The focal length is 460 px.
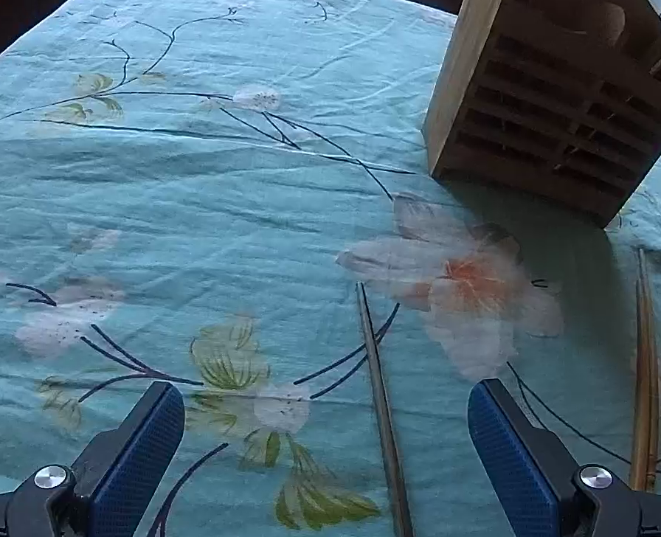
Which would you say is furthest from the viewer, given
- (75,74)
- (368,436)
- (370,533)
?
(75,74)

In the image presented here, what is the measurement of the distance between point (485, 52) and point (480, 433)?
0.181m

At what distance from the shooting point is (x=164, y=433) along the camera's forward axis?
9.9 centimetres

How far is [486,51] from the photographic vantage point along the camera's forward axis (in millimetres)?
200

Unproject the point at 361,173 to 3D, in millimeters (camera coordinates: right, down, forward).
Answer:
(17, -52, 246)

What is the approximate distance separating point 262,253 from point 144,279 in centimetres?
5.2

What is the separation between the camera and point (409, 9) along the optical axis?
1.532 feet

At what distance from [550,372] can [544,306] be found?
0.040m

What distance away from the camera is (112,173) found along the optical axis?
0.204 meters

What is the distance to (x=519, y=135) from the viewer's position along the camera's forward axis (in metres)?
0.235

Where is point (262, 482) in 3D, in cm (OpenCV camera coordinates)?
(-2.2, 6.9, 13.4)

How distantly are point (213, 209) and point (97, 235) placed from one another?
0.055m

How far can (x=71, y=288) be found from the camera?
0.525ft

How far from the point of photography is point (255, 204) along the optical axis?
0.212m

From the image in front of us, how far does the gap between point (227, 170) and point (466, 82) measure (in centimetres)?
13.3

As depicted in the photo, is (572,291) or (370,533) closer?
(370,533)

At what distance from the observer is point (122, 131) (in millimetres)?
225

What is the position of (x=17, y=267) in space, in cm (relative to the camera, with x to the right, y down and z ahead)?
(-13.1, 0.0, 15.9)

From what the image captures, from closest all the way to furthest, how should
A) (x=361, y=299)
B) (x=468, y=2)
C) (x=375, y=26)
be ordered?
(x=361, y=299) < (x=468, y=2) < (x=375, y=26)

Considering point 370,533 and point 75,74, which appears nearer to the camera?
point 370,533

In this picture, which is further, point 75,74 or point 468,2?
point 75,74

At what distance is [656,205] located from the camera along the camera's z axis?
331 millimetres

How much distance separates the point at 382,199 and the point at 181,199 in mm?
102
